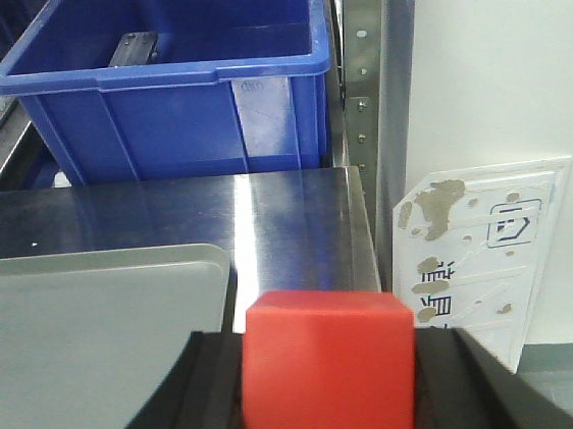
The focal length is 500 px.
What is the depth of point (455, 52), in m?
0.690
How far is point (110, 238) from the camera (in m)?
0.536
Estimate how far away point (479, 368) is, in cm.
9.2
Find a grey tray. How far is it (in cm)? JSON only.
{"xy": [93, 337], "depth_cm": 43.0}
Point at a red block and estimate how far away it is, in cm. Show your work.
Pixel: (328, 382)
Edge pixels: (241, 386), (414, 388)
Size in pixels = sqrt((414 - 241)^2 + (388 - 386)^2) = 173 px
True size ≈ 3.3 cm
Distance = focal length * true size / size in pixels = 500 * 3.3 / 173 = 9.5 cm
